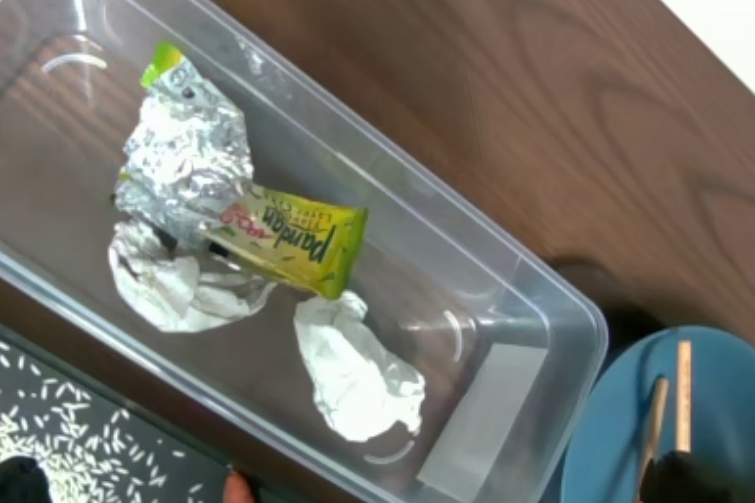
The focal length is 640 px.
If an object sitting exactly at the photo's centre swapped places with the blue plate at pixel (750, 431), which way would that object move, left or right? Answer: right
If this photo were cropped to just its left half, would most of the blue plate at pixel (750, 431) survive the crop? Answer: no
